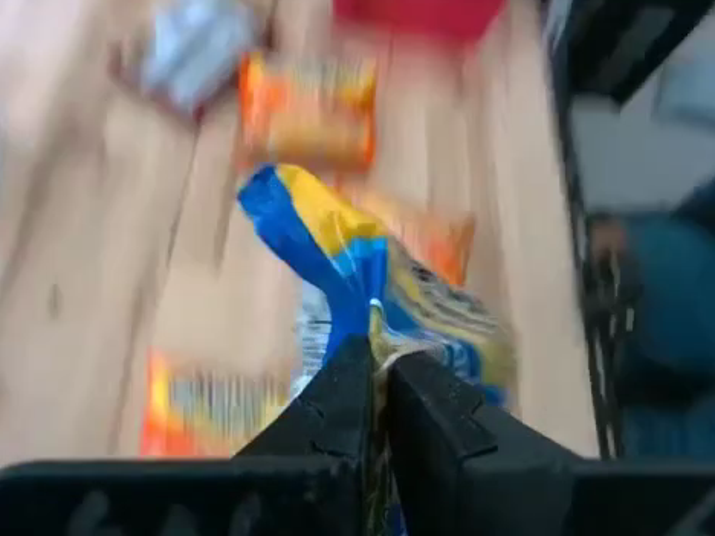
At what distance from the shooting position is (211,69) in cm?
46.8

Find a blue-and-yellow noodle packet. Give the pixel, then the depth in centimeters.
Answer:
[350,258], 12.1 centimeters

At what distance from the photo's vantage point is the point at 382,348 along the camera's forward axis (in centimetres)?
9.8

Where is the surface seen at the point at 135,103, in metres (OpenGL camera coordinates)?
(-0.218, 0.162, -0.472)

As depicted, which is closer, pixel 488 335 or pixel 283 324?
pixel 488 335

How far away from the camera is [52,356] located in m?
0.364

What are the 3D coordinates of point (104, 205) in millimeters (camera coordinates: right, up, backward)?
(-223, 55, -423)

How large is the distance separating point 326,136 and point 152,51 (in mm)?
192

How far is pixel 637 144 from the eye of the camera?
1.890ft

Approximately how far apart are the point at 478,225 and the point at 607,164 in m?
0.192

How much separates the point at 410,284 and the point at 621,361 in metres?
0.394

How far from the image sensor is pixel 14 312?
374 millimetres

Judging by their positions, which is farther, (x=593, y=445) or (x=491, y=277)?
(x=491, y=277)

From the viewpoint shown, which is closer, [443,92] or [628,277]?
[628,277]

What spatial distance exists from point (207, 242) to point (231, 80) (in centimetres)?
17.8

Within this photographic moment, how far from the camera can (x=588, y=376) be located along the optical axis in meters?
0.426

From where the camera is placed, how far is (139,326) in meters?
0.385

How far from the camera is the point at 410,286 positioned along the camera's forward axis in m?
0.124
